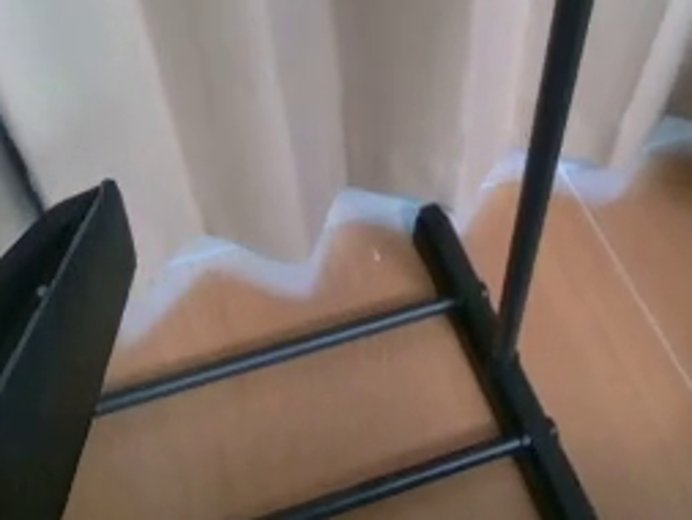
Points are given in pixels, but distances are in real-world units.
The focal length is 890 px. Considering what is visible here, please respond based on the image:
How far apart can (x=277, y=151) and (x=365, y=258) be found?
21.8 centimetres

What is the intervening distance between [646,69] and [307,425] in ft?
1.62

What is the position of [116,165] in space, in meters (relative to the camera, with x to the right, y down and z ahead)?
(-0.199, -0.083, 0.794)

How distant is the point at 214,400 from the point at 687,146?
635 mm

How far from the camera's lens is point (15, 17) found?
0.62 meters

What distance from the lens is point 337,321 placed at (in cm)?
94.2

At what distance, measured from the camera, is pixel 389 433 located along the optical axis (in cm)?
85.8

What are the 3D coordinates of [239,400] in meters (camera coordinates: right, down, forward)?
(-0.103, 0.137, 0.885)

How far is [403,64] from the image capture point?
82.8 centimetres

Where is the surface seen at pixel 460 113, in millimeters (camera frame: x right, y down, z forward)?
(111, -141, 854)

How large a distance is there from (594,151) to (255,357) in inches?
17.34

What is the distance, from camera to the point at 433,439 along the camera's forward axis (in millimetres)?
855

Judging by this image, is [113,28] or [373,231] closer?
[113,28]

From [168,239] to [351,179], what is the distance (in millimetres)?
211

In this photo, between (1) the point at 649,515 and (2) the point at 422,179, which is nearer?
(1) the point at 649,515

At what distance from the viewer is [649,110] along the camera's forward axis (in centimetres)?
96.9

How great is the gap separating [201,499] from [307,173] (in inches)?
12.52

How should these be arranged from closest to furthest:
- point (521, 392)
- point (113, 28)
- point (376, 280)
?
point (113, 28) < point (521, 392) < point (376, 280)

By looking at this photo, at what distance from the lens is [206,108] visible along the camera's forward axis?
78.8cm

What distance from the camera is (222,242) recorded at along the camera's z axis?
972 millimetres

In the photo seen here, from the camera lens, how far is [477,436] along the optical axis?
2.799 ft

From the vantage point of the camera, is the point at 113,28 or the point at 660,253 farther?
the point at 660,253

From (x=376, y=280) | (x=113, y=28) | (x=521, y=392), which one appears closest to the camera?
(x=113, y=28)
